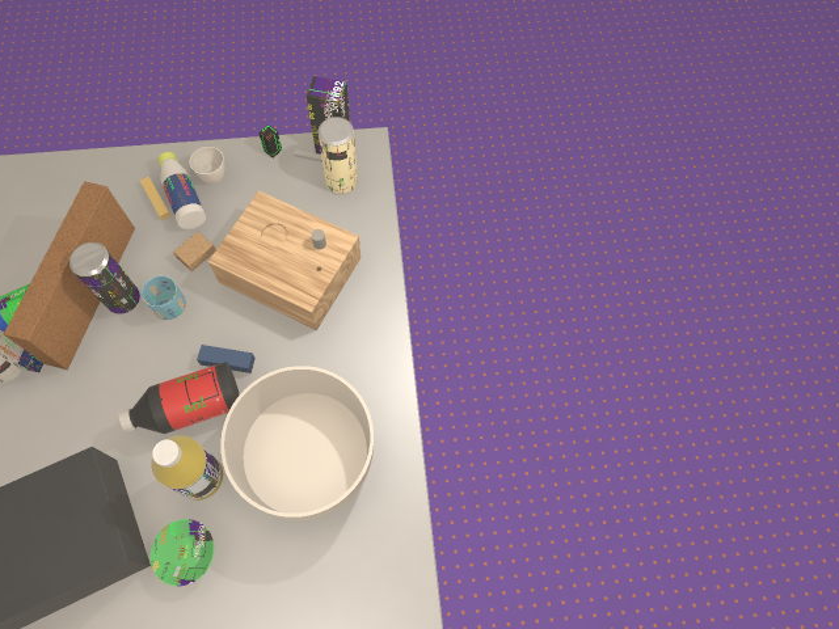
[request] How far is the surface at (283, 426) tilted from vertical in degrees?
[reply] Approximately 90 deg
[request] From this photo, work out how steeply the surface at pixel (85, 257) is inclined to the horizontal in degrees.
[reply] Approximately 0 deg
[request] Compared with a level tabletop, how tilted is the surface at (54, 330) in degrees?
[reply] Approximately 90 deg
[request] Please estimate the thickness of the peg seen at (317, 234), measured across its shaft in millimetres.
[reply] Approximately 20 millimeters
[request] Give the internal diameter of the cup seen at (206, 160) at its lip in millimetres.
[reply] Approximately 52 millimeters
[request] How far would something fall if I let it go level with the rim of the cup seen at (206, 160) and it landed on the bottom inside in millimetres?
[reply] Approximately 33 millimeters
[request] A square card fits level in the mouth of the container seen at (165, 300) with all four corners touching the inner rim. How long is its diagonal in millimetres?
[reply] Approximately 48 millimeters
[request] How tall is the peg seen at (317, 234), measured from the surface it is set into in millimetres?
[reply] Approximately 26 millimeters
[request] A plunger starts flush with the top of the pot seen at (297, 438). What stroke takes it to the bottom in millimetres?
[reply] Approximately 85 millimeters
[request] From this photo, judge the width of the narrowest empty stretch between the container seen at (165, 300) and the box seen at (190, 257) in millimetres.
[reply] Approximately 38 millimeters
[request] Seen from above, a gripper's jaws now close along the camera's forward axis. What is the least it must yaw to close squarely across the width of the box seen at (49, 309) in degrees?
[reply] Approximately 76 deg
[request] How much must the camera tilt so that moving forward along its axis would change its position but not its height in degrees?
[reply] Approximately 66 deg
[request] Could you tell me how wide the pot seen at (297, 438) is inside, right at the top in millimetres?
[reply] Approximately 186 millimeters
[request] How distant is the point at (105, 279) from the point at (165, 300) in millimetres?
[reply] Approximately 115 millimeters
